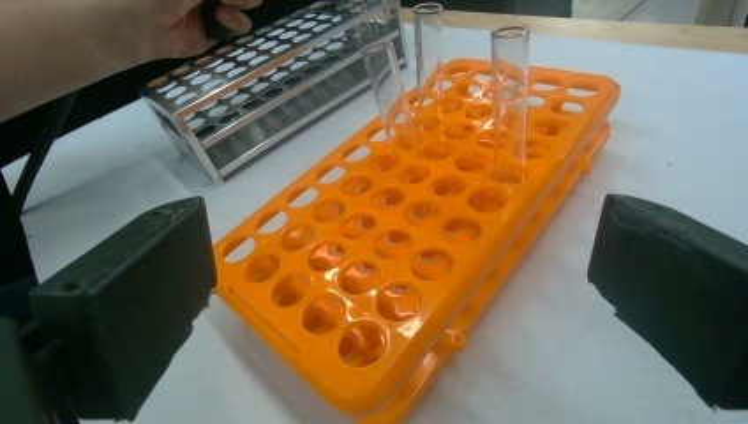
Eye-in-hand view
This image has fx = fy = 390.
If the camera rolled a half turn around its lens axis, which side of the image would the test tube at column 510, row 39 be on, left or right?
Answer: Left
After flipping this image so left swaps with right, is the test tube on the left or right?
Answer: Left
